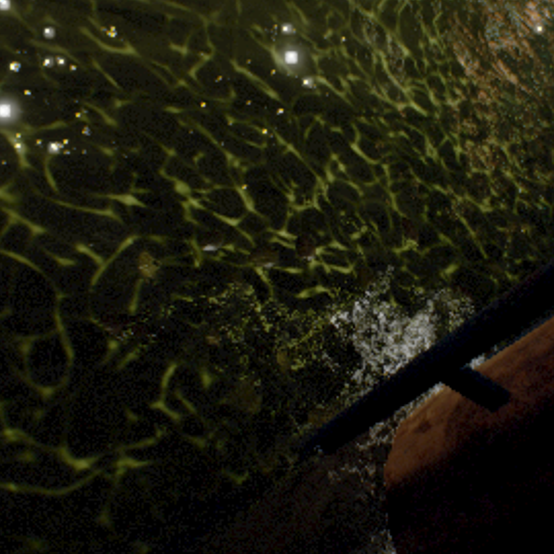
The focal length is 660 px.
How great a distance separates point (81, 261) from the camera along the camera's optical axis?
23.8ft

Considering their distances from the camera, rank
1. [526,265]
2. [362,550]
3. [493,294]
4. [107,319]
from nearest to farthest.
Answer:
[107,319] < [362,550] < [493,294] < [526,265]

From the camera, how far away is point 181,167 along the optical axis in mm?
8525

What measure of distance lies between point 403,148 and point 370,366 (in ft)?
31.6

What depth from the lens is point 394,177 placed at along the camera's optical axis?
36.1 feet

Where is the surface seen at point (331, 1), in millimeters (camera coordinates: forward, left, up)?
(11709, -1045, 4908)

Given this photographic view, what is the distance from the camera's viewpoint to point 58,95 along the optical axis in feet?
26.7

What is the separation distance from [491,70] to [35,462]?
1388 centimetres

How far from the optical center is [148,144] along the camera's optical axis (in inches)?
333

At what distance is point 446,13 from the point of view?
16.1 m

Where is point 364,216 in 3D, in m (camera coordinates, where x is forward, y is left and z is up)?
(10.21, -1.43, 0.95)

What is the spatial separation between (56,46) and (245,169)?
2686 mm

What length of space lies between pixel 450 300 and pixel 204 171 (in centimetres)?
623

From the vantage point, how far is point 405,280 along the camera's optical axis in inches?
388

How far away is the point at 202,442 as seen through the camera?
261 inches

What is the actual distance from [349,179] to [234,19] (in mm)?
2965

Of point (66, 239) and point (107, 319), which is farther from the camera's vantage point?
point (66, 239)

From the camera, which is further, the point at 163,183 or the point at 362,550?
the point at 163,183

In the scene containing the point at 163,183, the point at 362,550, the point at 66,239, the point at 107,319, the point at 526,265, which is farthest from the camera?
the point at 526,265

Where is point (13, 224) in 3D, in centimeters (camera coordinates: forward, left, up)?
(712, 257, 52)

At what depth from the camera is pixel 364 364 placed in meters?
2.53

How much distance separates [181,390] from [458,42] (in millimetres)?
12254
